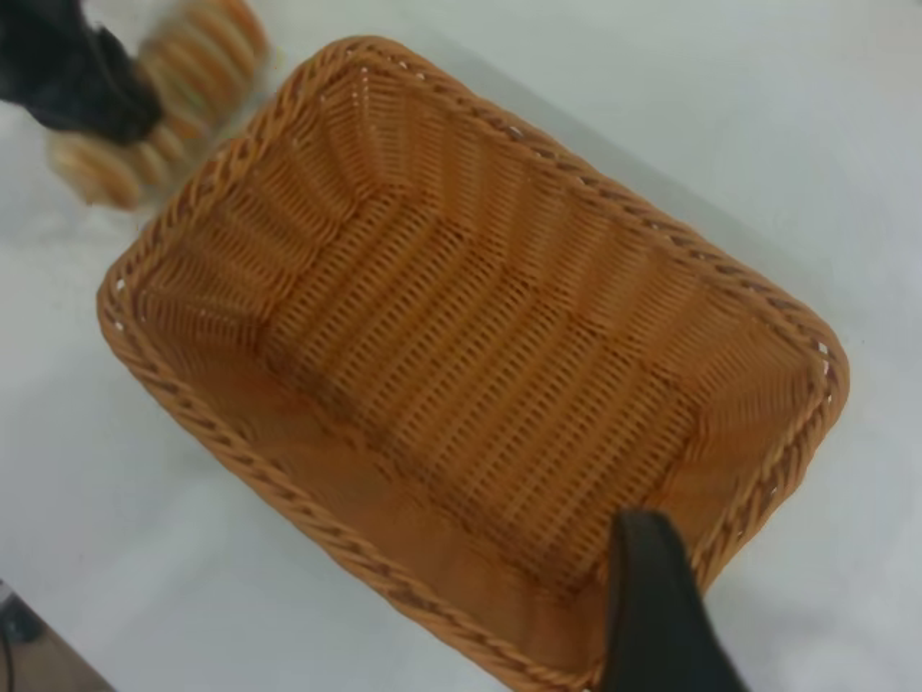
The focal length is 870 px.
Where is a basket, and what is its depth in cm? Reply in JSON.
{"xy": [447, 342], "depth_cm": 46.2}
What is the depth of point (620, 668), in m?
0.09
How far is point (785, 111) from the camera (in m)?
0.49
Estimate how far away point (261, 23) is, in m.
0.55
